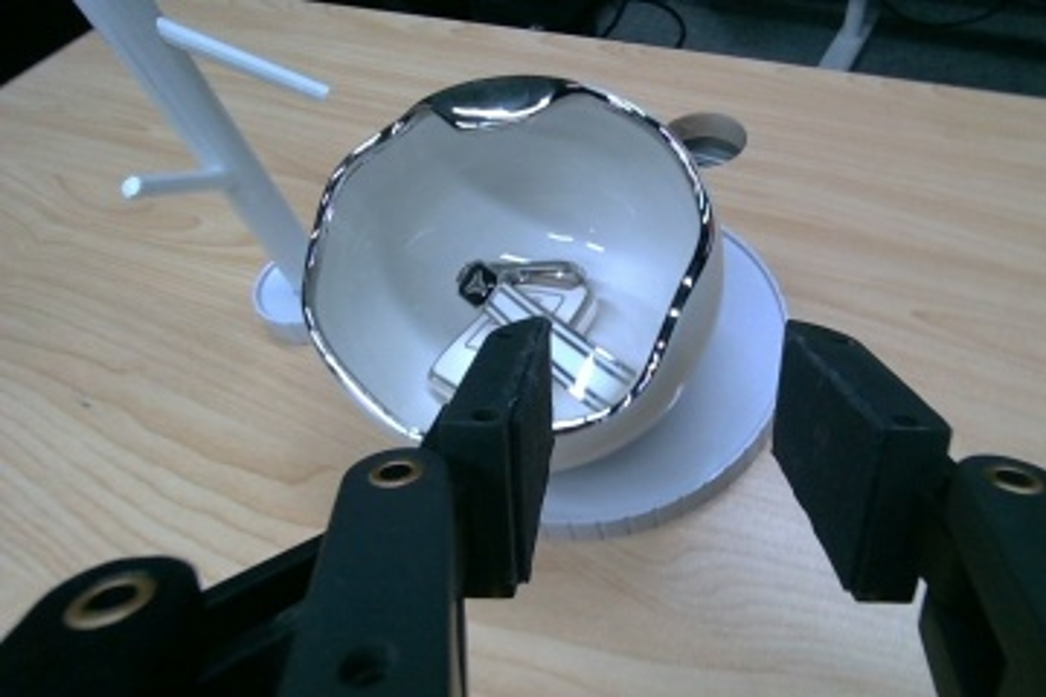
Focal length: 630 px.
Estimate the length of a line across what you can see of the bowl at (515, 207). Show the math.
Real size ≈ 13.3 cm
Edge pixels: (315, 229), (718, 303)
Size in pixels = √((718 − 315)² + (303 − 229)²) = 410 px
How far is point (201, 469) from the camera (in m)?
0.269
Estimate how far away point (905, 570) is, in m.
0.079
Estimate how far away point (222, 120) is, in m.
0.237
